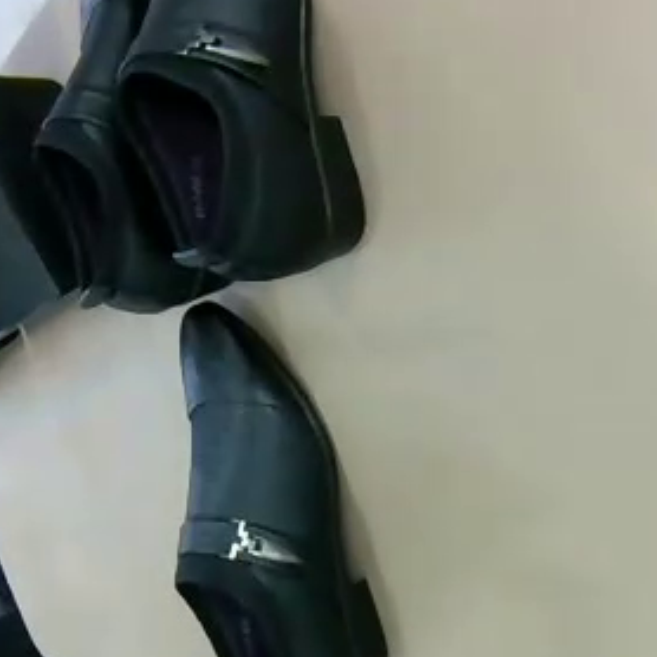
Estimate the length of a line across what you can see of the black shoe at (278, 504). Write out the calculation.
True size ≈ 9.9 cm
Edges: (184, 530), (339, 489)
Size in pixels = √((339 - 184)² + (530 - 489)²) = 160 px
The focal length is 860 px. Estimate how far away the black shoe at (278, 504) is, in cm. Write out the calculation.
Distance from the camera = focal length × true size / size in pixels = 860 × 9.9 / 160 = 53.2 cm
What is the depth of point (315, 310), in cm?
51.0
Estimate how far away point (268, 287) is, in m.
0.533
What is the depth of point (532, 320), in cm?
40.7
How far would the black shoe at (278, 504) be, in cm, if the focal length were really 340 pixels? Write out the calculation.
Distance from the camera = focal length × true size / size in pixels = 340 × 9.9 / 160 = 21.0 cm
